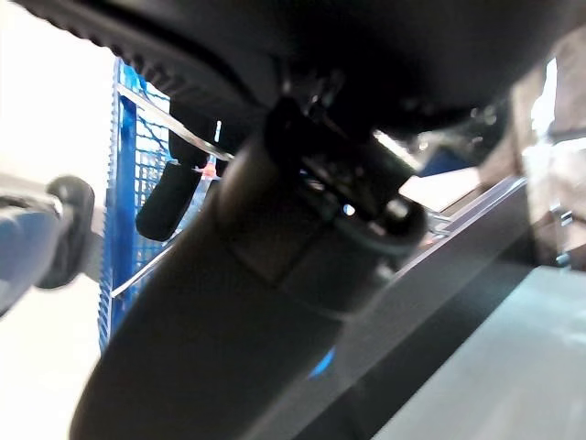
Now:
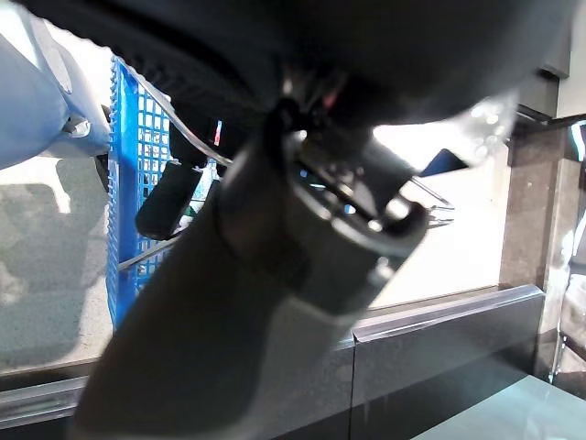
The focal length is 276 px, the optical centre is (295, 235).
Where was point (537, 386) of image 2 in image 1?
[545, 278]
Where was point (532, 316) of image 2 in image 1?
[520, 209]
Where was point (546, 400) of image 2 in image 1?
[556, 292]
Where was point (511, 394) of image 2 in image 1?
[519, 298]
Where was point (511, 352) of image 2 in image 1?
[505, 257]
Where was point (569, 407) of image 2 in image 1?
[583, 292]
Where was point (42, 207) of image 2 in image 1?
out of view
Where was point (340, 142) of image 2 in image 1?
moved
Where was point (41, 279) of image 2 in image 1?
out of view
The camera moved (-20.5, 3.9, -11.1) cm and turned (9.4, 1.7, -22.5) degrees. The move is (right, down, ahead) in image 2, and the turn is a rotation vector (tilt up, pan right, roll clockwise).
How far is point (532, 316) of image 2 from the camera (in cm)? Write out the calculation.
In image 1: (520, 209)
Lens distortion: small
Corrected for the turn = (520, 209) rotated by (-9.4, -1.7, 22.5) degrees = (496, 340)
Shift in x = 496 - 532 = -36 px
Pixels from centre = 496 - 295 = 201 px
Depth = (focal length · move right - pixels from centre · move ahead) / shift = (276 · (-20.5) - 201 · (-11.1)) / (-36) = (-5658 - (-2231.1)) / (-36) = -3426.9 / (-36) = 95.2 cm
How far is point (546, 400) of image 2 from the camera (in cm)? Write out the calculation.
In image 1: (556, 292)
Lens distortion: small
Corrected for the turn = (556, 292) rotated by (-9.4, -1.7, 22.5) degrees = (509, 440)
Shift in y = 440 - 400 = 40 px
Pixels from centre = 440 - 235 = 205 px
Depth = (focal length · move down - pixels from centre · move ahead) / shift = (276 · 3.9 - 205 · (-11.1)) / 40 = (1076.4 - (-2275.5)) / 40 = 3351.9 / 40 = 83.8 cm
